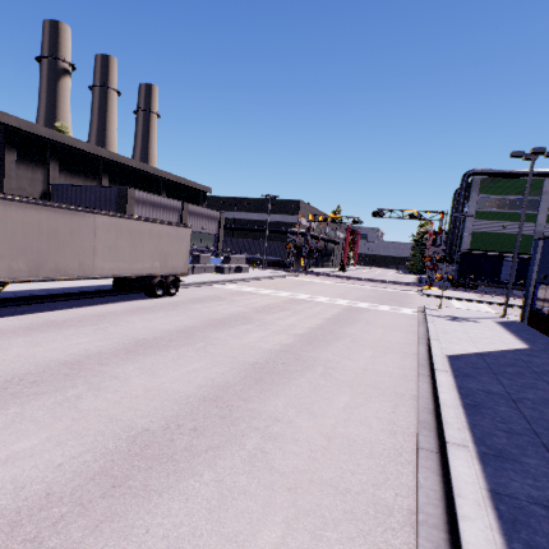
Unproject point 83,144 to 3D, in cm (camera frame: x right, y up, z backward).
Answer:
(-1683, 1123, -3565)

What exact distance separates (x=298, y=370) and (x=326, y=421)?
318 cm

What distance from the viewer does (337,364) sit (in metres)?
11.9

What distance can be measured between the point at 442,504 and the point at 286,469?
2.06 m

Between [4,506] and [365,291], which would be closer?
[4,506]

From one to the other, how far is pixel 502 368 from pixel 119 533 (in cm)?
1201

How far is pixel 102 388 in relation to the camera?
791cm

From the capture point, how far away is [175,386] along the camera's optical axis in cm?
854

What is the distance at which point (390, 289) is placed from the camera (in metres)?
47.0

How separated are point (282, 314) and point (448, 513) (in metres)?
15.2

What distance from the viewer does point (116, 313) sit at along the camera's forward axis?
52.1 feet

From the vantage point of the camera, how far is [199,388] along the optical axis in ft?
28.1

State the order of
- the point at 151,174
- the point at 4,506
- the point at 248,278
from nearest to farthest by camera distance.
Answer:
the point at 4,506 → the point at 248,278 → the point at 151,174

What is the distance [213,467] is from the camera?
5.51m

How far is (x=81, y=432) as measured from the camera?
238 inches

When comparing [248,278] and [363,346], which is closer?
[363,346]

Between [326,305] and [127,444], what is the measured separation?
20471 mm

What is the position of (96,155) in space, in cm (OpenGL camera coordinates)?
(-1653, 1087, -3753)

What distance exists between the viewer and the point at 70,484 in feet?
15.4

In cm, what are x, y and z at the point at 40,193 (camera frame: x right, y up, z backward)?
(-1917, 651, -3259)

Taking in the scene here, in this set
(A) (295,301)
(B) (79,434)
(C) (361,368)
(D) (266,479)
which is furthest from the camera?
(A) (295,301)

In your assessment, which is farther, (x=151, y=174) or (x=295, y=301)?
(x=151, y=174)

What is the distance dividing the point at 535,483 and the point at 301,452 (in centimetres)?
323
